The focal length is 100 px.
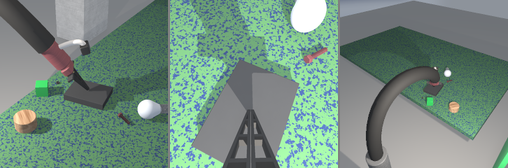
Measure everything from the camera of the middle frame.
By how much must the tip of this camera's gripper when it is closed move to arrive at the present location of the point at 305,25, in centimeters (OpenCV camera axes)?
(8.2, -12.2, 3.9)

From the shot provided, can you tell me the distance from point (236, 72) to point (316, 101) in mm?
122

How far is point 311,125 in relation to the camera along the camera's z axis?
0.452 feet

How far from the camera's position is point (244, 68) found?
0.459 ft

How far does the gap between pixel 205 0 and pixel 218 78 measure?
0.177 meters

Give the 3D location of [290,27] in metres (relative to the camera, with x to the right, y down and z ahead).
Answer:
(0.068, -0.105, 0.191)

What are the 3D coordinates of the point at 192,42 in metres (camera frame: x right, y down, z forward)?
(-0.105, -0.071, 0.176)

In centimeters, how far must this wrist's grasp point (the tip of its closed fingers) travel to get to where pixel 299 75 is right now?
9.8

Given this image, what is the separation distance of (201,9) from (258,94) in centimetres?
20.5

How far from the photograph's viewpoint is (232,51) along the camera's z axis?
0.563ft

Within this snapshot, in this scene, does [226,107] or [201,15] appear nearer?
[226,107]

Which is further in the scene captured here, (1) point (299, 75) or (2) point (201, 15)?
(2) point (201, 15)

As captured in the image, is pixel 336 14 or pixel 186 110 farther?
pixel 336 14

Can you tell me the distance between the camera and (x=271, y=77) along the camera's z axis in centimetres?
13.7

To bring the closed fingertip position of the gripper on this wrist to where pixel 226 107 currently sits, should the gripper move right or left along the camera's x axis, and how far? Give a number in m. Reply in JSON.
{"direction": "left", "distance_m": 0.029}

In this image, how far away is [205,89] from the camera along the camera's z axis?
15.1cm

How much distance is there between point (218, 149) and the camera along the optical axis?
0.109 m

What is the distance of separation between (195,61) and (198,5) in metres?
0.129

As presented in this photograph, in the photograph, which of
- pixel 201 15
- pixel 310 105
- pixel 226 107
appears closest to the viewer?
pixel 226 107

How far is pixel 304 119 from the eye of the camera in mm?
140

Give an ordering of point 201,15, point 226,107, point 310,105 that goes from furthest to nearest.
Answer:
point 201,15 > point 310,105 > point 226,107

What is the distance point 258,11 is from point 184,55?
0.523 ft

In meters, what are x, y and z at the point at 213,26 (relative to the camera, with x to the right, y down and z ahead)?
(-0.074, -0.105, 0.188)

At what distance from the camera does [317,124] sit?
0.138 metres

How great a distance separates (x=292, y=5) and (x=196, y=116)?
268mm

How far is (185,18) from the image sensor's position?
193 millimetres
